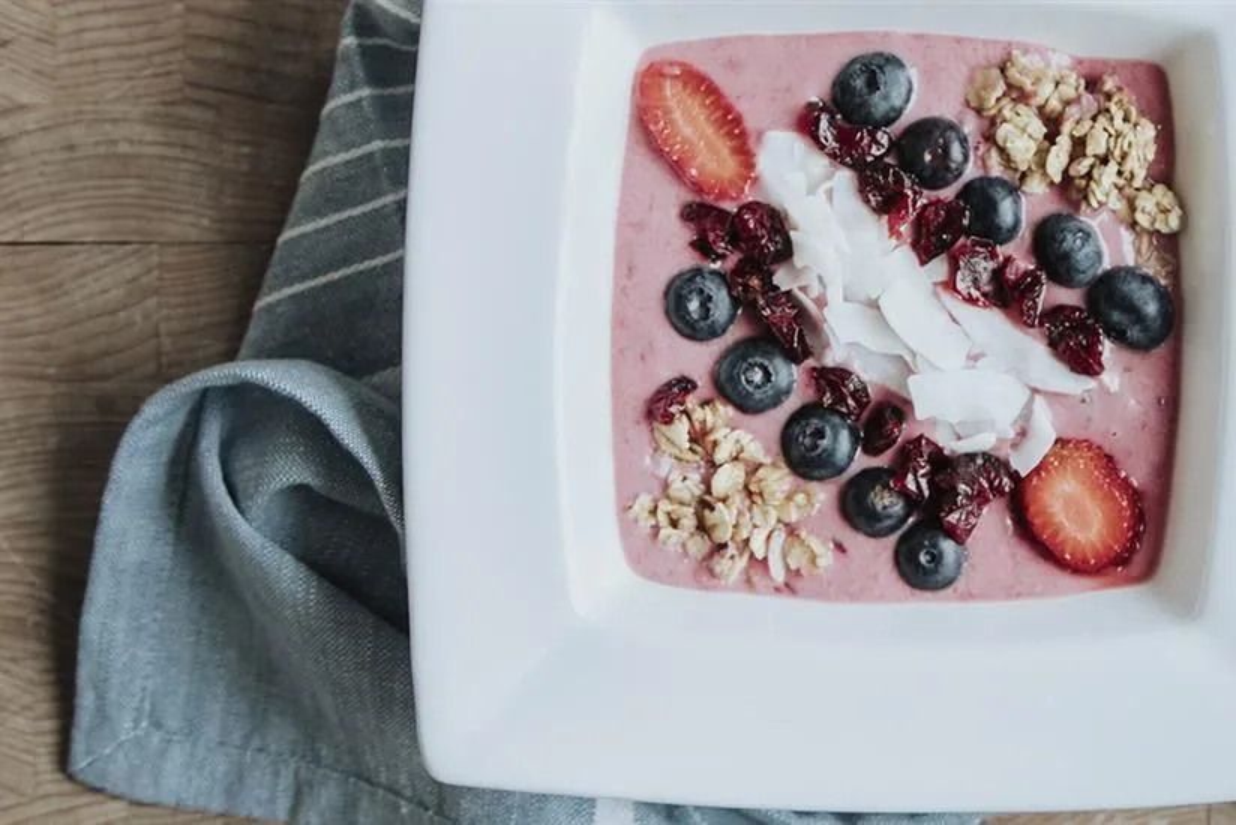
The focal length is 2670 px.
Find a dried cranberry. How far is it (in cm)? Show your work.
Pixel: (969, 491)
Edge pixels: (944, 530), (993, 456)
Apparent size = √((993 − 944)² + (530 − 456)²) = 89 px
True size ≈ 1.7 cm
Depth = focal length × true size ÷ apparent size = 2670 × 1.7 ÷ 89 = 51.0 cm
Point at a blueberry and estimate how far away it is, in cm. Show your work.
Pixel: (1131, 308)
Edge pixels: (1095, 281), (1170, 333)
Apparent size = √((1170 − 1095)² + (333 − 281)²) = 91 px
True size ≈ 1.7 cm
Depth = focal length × true size ÷ apparent size = 2670 × 1.7 ÷ 91 = 49.9 cm
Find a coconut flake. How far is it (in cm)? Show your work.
Pixel: (1014, 348)
Edge pixels: (941, 299), (1083, 392)
Apparent size = √((1083 − 941)² + (392 − 299)²) = 170 px
True size ≈ 3.2 cm
Depth = focal length × true size ÷ apparent size = 2670 × 3.2 ÷ 170 = 50.3 cm
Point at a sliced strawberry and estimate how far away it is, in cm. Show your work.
Pixel: (696, 128)
Edge pixels: (650, 63), (744, 194)
Apparent size = √((744 − 650)² + (194 − 63)²) = 161 px
True size ≈ 3.1 cm
Depth = focal length × true size ÷ apparent size = 2670 × 3.1 ÷ 161 = 51.4 cm
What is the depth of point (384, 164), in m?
0.549
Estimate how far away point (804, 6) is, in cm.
50.3
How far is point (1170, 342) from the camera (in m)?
0.512
